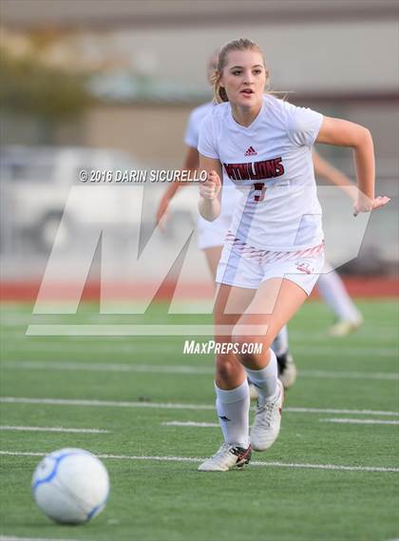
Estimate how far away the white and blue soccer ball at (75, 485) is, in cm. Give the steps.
Edge pixels: (31, 485), (110, 485)
Physical size ≈ 30.7 cm
Size in the image = 110 - 31 = 79 px
Focal length ≈ 2660 px
Distance from the camera = focal length * physical size / size in the image = 2660 * 30.7 / 79 = 1033.7 cm
